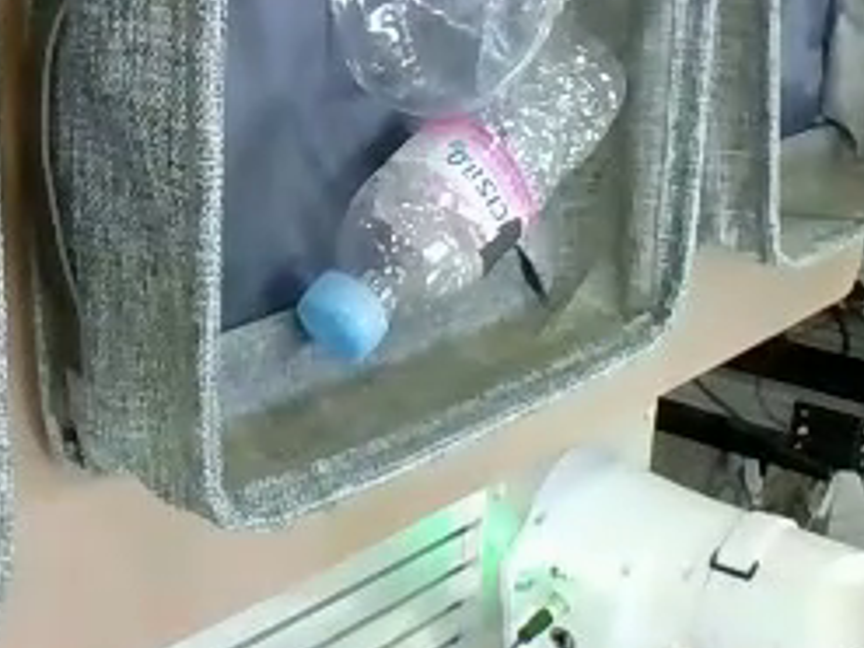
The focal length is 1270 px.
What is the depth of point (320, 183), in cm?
45.8
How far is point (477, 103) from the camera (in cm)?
46.6
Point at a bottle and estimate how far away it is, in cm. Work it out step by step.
Location: (470, 180)
Edges: (407, 141), (508, 243)
Apparent size = √((508 - 407)² + (243 - 141)²) = 144 px
True size ≈ 5.3 cm
Depth = focal length × true size / apparent size = 1270 × 5.3 / 144 = 46.7 cm
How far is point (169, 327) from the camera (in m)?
0.333
